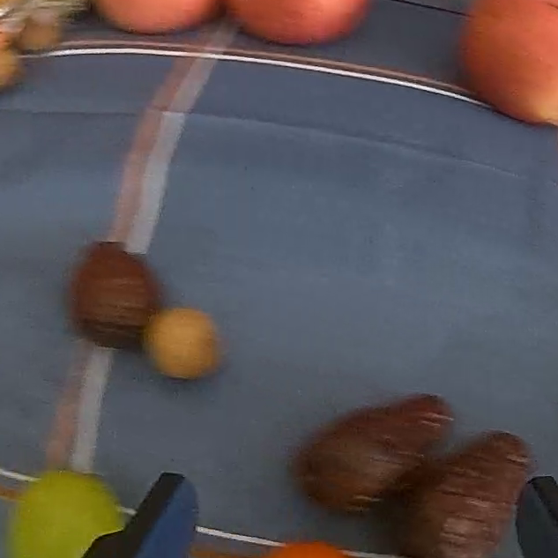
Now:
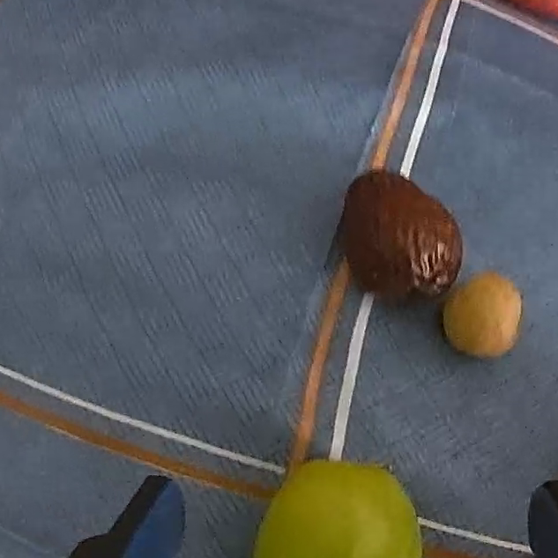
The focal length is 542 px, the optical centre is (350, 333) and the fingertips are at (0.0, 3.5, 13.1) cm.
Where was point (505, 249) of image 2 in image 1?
[226, 278]
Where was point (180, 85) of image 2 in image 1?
out of view
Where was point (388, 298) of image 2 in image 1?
[116, 343]
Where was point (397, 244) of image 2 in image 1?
[86, 305]
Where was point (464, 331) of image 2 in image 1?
[158, 362]
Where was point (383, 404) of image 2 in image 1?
[112, 426]
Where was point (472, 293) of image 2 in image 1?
[153, 331]
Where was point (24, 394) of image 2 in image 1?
out of view
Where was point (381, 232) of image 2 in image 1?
[81, 296]
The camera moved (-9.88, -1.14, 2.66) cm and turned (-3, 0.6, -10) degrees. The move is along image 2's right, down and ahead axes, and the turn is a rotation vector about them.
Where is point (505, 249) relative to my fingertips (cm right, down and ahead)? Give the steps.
Same point in image 1: (226, 278)
Lens distortion: small
With the camera's turn undone = (226, 278) rotated by (3, -0.6, 10) degrees = (233, 228)
Disparity in x = 233 − 505 = -272 px
Pixels from centre = 233 − 350 = -117 px
Depth = (focal length × move right − pixels from centre × move ahead) / disparity = (542 × (-9.88) − (-117) × 2.66) / (-272) = (-5354.96 − (-311.22)) / (-272) = -5043.74 / (-272) = 18.5 cm
Right of the camera ≈ 5.5 cm
Down from the camera ≈ -3.0 cm
From the fingertips = (right, down, depth) − fingertips = (5.5, -3.0, 18.5) − (0.0, 3.5, 13.1) = (5.5, -6.5, 5.4) cm
Between the fingers? no
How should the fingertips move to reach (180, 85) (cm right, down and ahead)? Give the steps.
Same point in image 1: out of view, so can't triangulate
Estimated depth ≈ 16.9 cm
Right of the camera ≈ -6.0 cm
Down from the camera ≈ -8.7 cm
From the fingertips = (right, down, depth) − fingertips = (-6.0, -8.7, 16.9) − (0.0, 3.5, 13.1) = (-6.0, -12.2, 3.8) cm
Between the fingers? no
